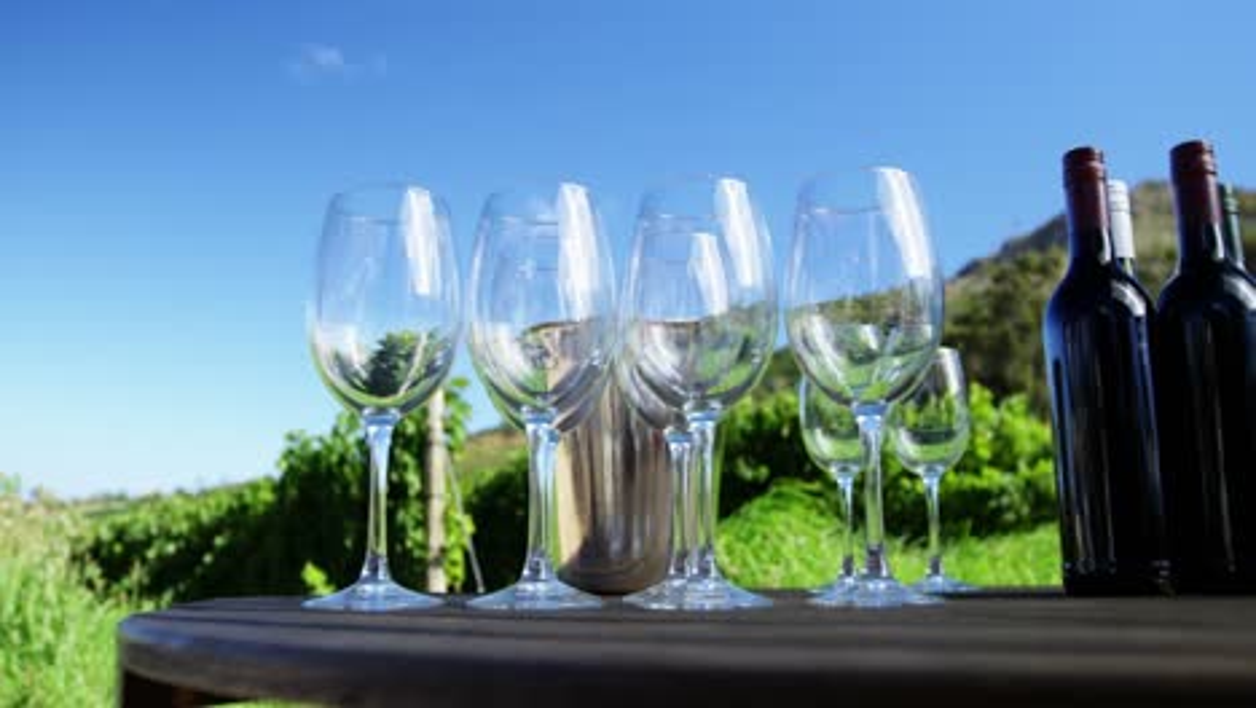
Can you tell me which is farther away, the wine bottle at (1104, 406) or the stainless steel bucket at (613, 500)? The stainless steel bucket
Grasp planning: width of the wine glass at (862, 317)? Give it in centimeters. 9.2 centimetres
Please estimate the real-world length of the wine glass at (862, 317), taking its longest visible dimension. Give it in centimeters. 26.3 centimetres
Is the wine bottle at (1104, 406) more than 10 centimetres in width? No
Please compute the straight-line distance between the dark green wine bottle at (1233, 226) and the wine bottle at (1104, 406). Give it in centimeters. 15.9 centimetres
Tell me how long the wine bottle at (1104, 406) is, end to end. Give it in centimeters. 29.2 centimetres
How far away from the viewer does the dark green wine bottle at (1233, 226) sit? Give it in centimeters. 113.6 centimetres
